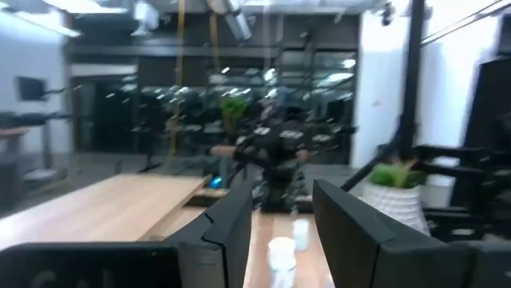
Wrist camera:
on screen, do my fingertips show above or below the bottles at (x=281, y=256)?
above
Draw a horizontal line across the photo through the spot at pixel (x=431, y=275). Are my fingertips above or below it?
above
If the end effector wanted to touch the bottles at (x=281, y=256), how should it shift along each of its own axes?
right 2.6 cm, down 24.3 cm, forward 22.6 cm
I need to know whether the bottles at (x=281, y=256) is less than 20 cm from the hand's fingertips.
no
